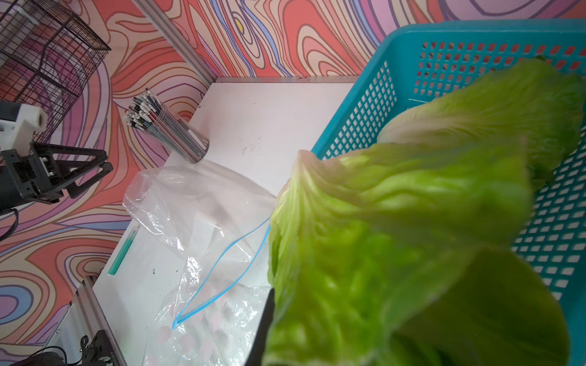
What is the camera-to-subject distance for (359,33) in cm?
39.5

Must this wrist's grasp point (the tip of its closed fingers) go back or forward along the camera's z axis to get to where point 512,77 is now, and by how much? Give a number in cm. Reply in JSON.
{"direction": "forward", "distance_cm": 12.0}

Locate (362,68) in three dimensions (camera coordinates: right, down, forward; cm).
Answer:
(17.6, -23.7, 45.4)

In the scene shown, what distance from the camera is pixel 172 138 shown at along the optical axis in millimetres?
515

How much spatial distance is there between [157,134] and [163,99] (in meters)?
0.248

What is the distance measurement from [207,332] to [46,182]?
13.09 inches

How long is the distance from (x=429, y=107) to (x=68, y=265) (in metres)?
0.900

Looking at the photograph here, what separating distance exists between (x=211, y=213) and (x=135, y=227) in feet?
0.915

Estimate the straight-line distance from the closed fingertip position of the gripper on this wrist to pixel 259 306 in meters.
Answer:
0.297

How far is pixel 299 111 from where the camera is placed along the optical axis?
48.7 centimetres

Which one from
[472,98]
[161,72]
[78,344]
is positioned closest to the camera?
[472,98]

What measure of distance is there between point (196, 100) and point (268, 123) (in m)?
0.399

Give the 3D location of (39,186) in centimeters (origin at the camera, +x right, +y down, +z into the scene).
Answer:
(-33.8, 0.6, 28.4)

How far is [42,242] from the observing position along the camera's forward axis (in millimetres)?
523

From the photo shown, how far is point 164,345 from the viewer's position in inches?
15.86

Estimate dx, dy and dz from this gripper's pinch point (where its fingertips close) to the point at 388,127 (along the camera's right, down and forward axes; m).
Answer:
(0.151, -0.124, 0.200)

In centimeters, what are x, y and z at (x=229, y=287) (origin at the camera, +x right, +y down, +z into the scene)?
(-10.1, 18.4, 38.6)

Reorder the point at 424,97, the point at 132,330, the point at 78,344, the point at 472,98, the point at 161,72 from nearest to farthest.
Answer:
1. the point at 472,98
2. the point at 424,97
3. the point at 132,330
4. the point at 78,344
5. the point at 161,72

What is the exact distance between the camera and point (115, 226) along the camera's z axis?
64.8 cm

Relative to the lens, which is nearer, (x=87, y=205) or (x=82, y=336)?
(x=82, y=336)

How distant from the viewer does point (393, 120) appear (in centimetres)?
29.0

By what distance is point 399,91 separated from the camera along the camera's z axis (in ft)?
1.156

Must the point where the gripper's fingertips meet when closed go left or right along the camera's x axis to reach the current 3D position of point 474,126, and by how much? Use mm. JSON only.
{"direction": "right", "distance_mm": 204}

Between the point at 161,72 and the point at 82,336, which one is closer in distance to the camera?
the point at 82,336

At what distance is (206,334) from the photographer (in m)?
0.373

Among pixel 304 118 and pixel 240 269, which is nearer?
pixel 240 269

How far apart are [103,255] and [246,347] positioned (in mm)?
586
